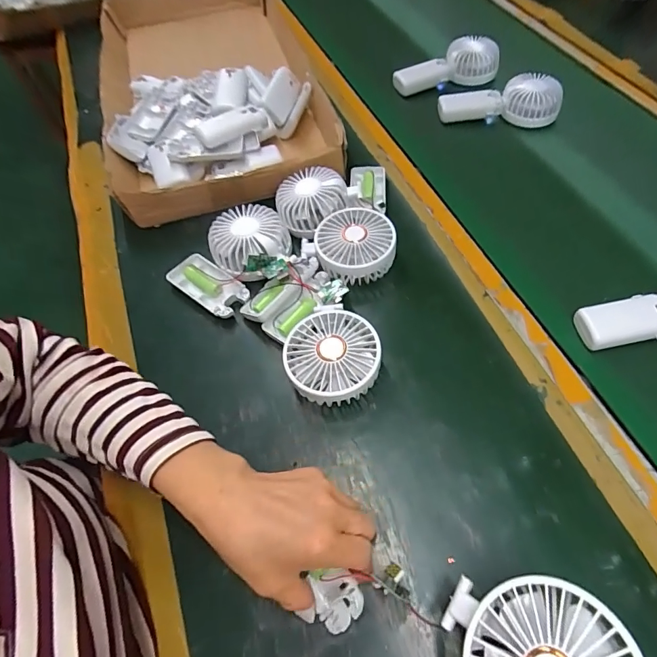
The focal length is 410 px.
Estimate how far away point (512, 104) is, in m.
0.595
